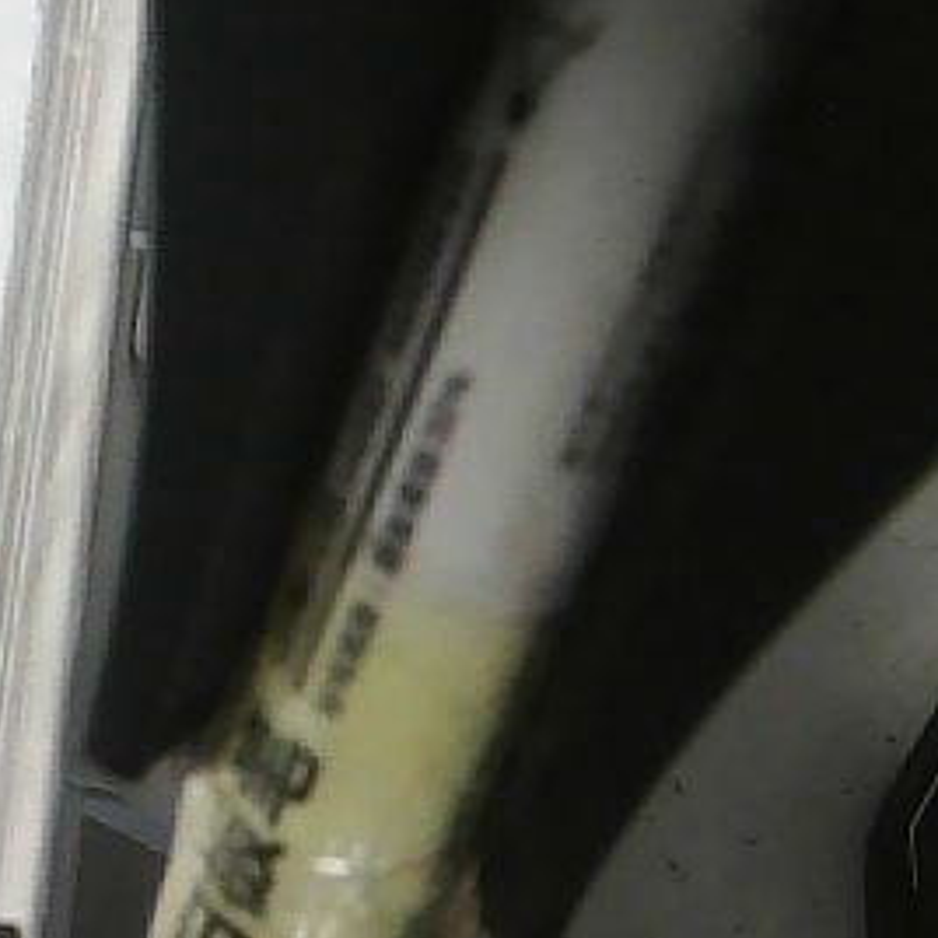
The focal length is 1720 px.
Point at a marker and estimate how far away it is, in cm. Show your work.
Pixel: (316, 866)
Endpoints: (291, 571), (530, 654)
Apparent size = sqrt((530 - 291)**2 + (654 - 571)**2) = 253 px
True size ~ 1.3 cm
Distance = focal length * true size / apparent size = 1720 * 1.3 / 253 = 8.8 cm
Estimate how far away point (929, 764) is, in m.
1.001
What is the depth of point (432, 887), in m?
0.098
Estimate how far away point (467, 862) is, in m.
0.099
